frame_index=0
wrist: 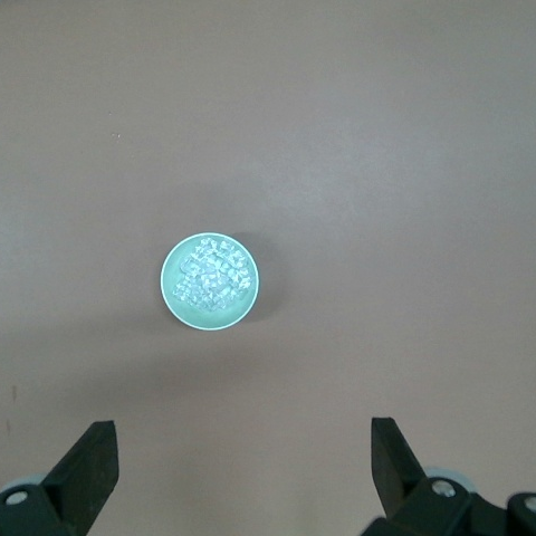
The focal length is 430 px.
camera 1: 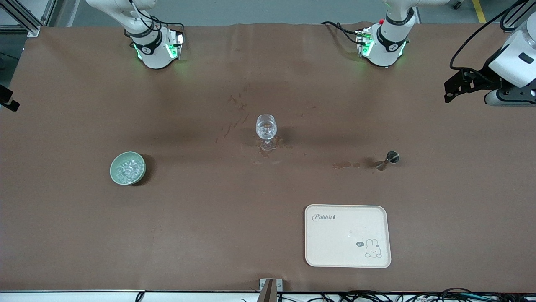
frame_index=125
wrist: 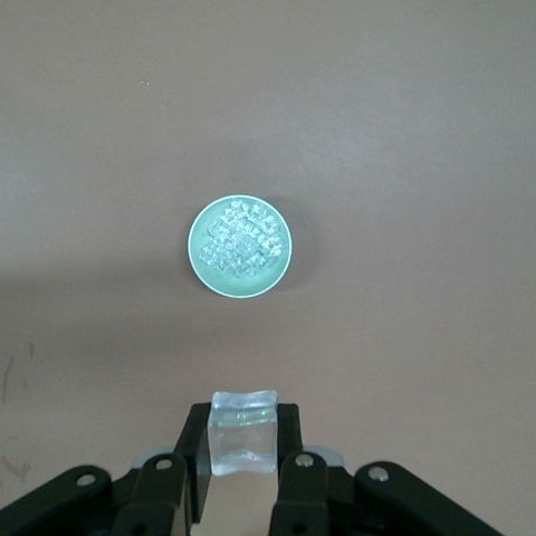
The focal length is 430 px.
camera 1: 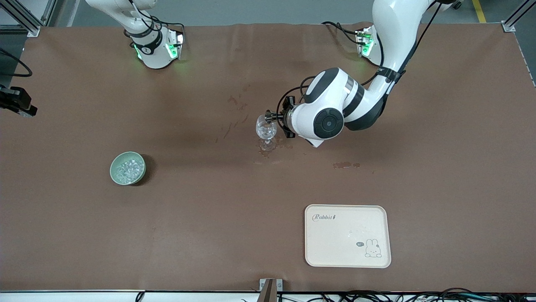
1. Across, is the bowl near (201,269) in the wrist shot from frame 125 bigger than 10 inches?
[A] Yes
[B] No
[B] No
